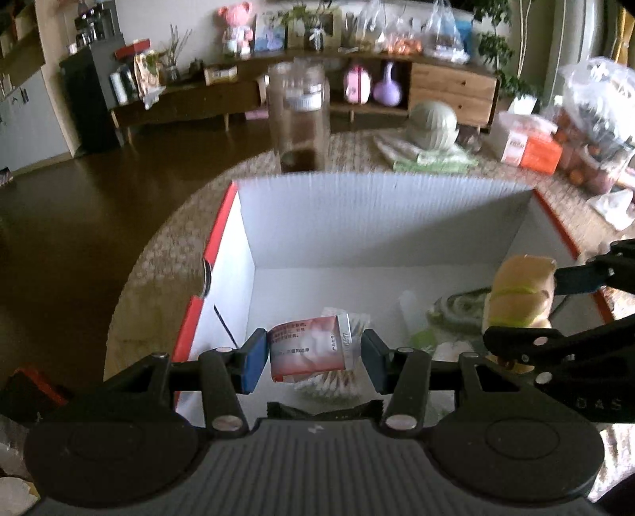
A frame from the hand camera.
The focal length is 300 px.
Question: What distance is the pink packet seen at (x=318, y=344) from the camera at? (Unit: cm) Round it.
Answer: 14 cm

Question: What distance is the toy seen at (x=237, y=36) from the camera at? (Unit: cm) Round it.
Answer: 137 cm

Question: The pink packet seen at (x=318, y=344) — how long is it? (Unit: cm) Round it.
Answer: 4 cm

Question: Give the 3D distance separating the toy seen at (x=237, y=36) and the pink packet seen at (x=318, y=344). (Unit: cm) Round it.
Answer: 194 cm

